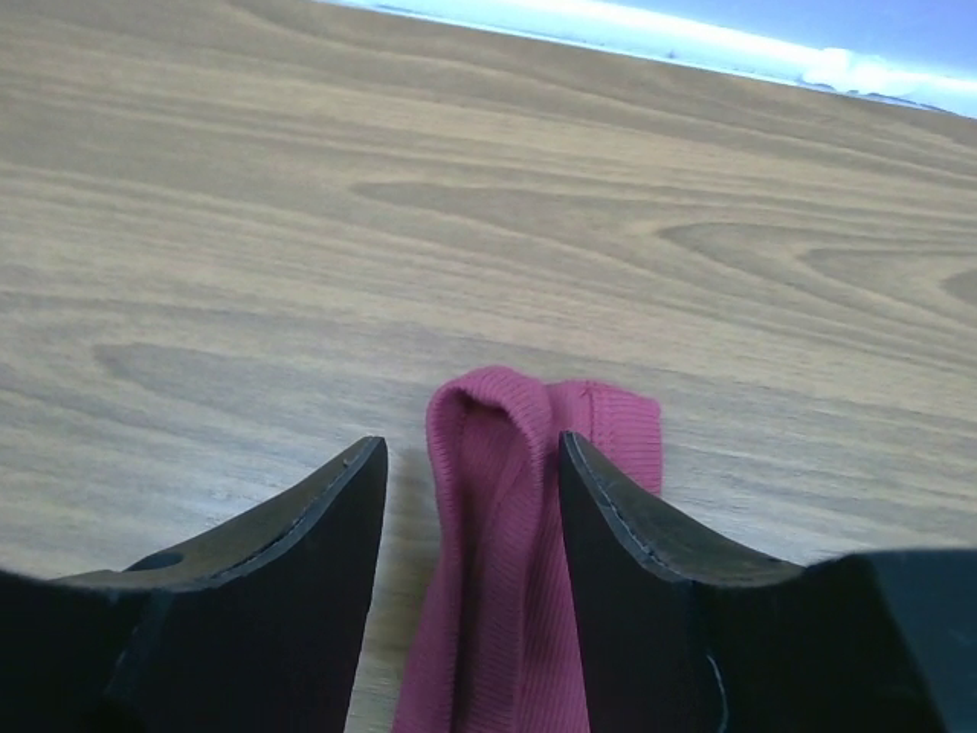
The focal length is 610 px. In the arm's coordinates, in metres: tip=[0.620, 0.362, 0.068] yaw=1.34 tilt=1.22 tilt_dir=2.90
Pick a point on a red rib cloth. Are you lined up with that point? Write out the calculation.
Red rib cloth: pixel (493, 663)
Where the gripper would land if lowered straight down: (471, 458)
Gap right in the picture ≈ 0.006 m
Gap up in the picture ≈ -0.050 m
Picture right, in the arm's axes = (cos(yaw), sin(yaw)) = (cos(1.34), sin(1.34)) = (0.229, 0.973)
Picture up, in the arm's axes = (-sin(yaw), cos(yaw)) = (-0.973, 0.229)
Move = gap right · picture right + gap up · picture up = 0.006 · (0.229, 0.973) + (-0.050) · (-0.973, 0.229) = (0.050, -0.006) m
Target = tip + move = (0.620, 0.362) + (0.050, -0.006) = (0.670, 0.356) m
Length of the move = √(0.050² + (-0.006)²) = 0.050 m
Lined up (within 0.02 m)? 0.050 ≥ 0.02, so no
